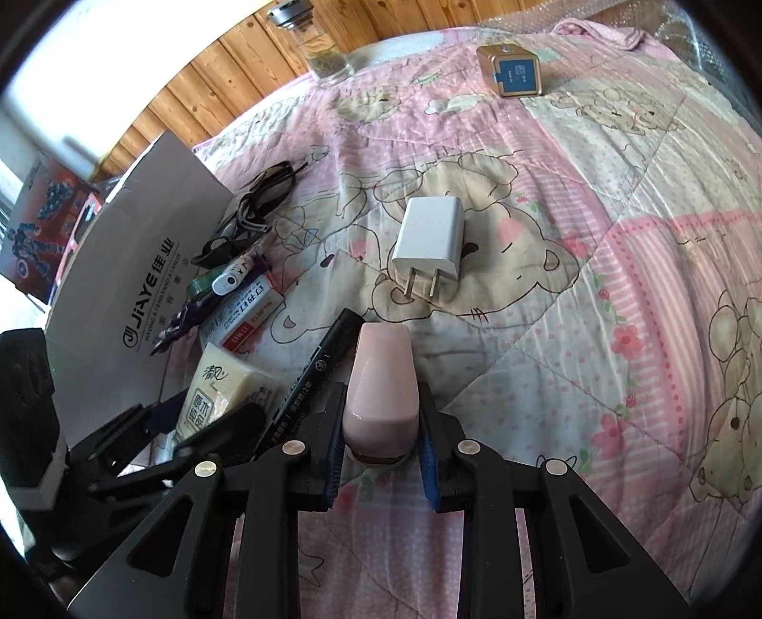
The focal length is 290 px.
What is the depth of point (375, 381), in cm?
9.5
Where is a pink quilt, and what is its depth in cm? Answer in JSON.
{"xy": [619, 238], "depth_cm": 11.2}
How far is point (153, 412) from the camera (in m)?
0.139
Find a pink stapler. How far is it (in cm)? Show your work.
Pixel: (381, 386)
Endpoints: (347, 392), (419, 395)
Apparent size = sqrt((419 - 347)**2 + (395 - 392)**2) = 72 px
Physical size ~ 2.4 cm
Distance = focal length * physical size / apparent size = 290 * 2.4 / 72 = 9.7 cm
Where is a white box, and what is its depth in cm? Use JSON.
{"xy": [133, 267], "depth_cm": 18.4}
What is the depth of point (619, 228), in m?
0.114
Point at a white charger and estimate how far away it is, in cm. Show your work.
Pixel: (431, 243)
Endpoints: (395, 244), (461, 250)
Apparent size = sqrt((461 - 395)**2 + (250 - 244)**2) = 66 px
Physical size ~ 3.2 cm
Distance = focal length * physical size / apparent size = 290 * 3.2 / 66 = 14.1 cm
